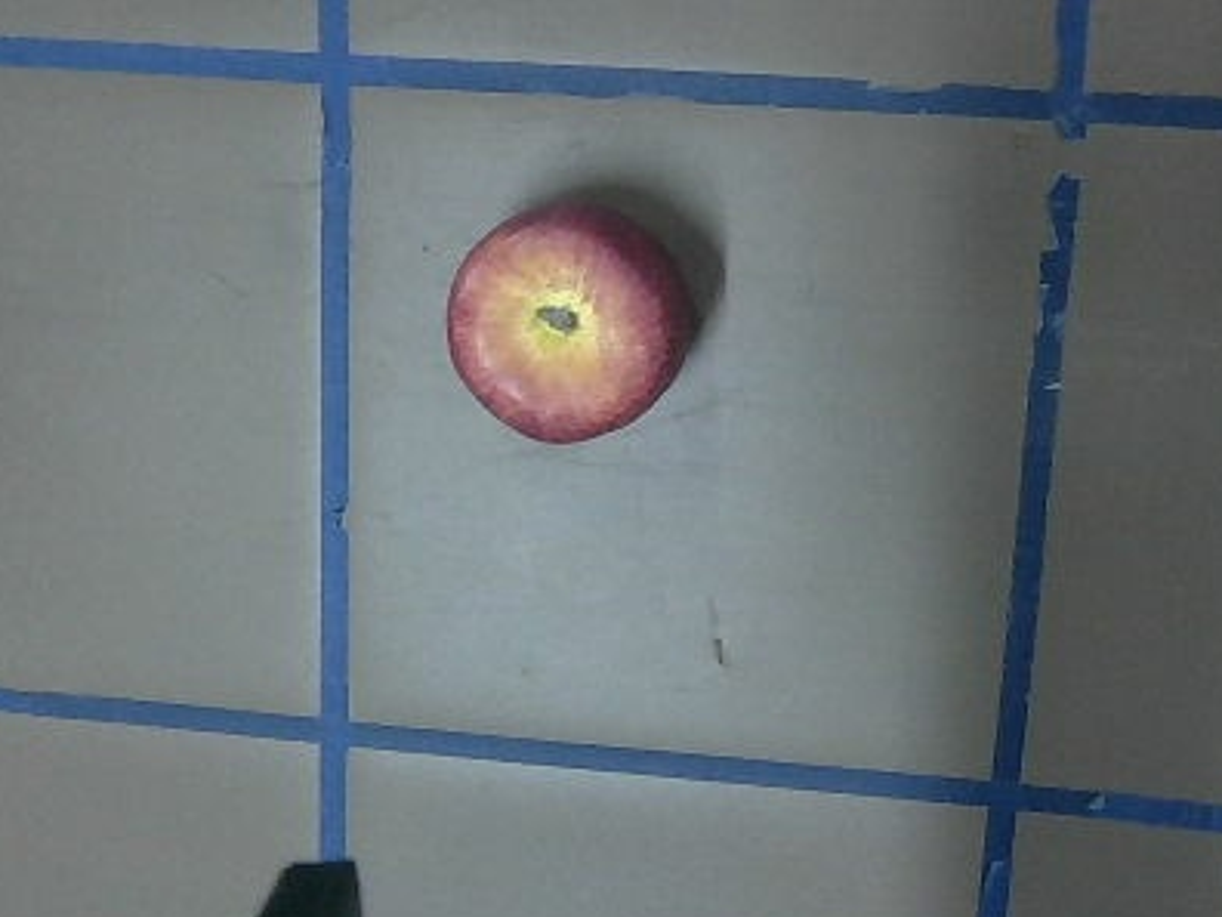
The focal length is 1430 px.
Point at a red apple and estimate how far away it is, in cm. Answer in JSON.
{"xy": [569, 304], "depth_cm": 36.8}
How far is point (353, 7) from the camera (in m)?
0.39
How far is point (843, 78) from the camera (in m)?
0.40
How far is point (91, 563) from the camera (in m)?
0.43
